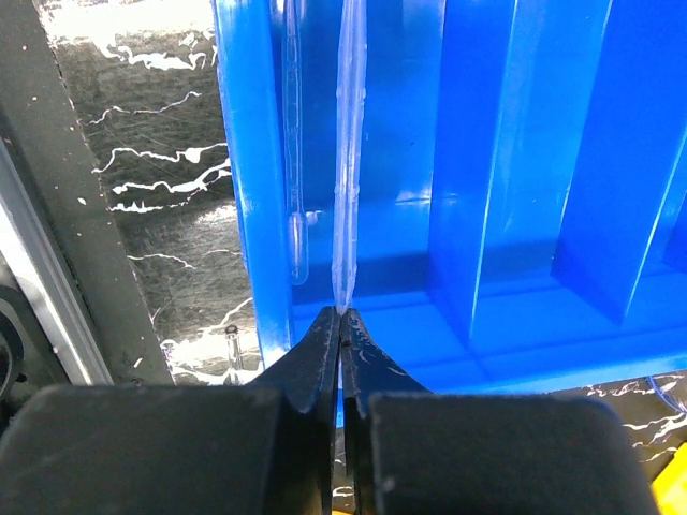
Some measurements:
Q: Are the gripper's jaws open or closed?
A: Closed, or nearly so
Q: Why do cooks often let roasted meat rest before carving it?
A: Resting helps the meat hold on to its juices when it is cut.
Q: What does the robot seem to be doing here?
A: Moving clear plastic droppers
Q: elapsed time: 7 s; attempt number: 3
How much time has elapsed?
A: 7 s
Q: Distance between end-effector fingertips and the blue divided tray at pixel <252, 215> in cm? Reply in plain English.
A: Distance from the claw tips to the blue divided tray at pixel <252, 215> is estimated at 4.8 centimeters.
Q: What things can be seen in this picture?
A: A blue divided tray, clear plastic droppers, dark gripper jaws, a black marbled surface with white veins, a metal strip and part of something yellow.
